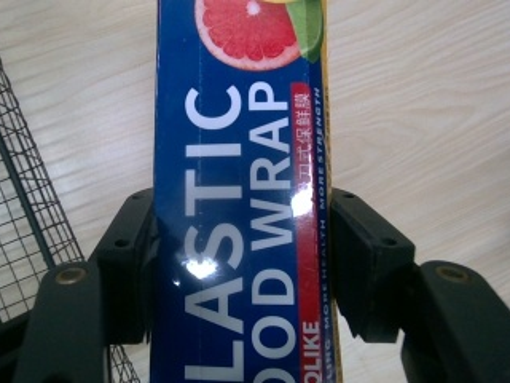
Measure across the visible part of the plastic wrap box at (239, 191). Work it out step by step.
True span ≈ 4.4 cm
Edges: (155, 191), (329, 191)
Apparent span = 329 − 155 = 174 px
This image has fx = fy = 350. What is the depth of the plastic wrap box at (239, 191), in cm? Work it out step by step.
Depth = focal length × true span ÷ apparent span = 350 × 4.4 ÷ 174 = 8.9 cm
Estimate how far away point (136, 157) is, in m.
0.27
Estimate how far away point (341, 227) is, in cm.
8.5
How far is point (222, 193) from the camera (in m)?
0.09
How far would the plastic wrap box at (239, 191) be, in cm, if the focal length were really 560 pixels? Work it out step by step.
Depth = focal length × true span ÷ apparent span = 560 × 4.4 ÷ 174 = 14.2 cm
